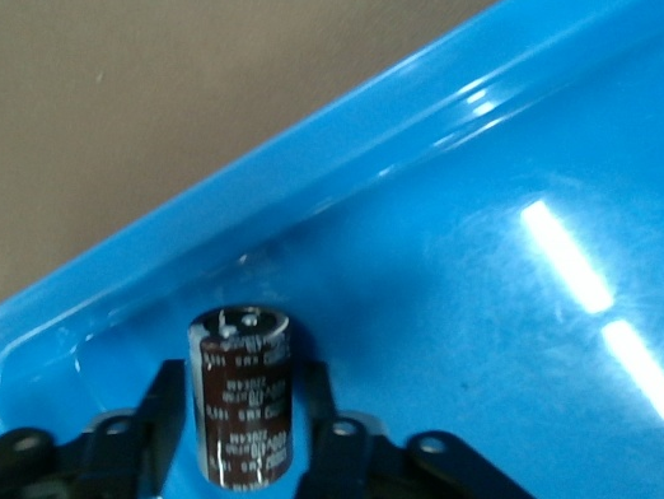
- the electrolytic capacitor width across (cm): 2.8
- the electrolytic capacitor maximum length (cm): 5.1
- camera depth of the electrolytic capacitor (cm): 13.1
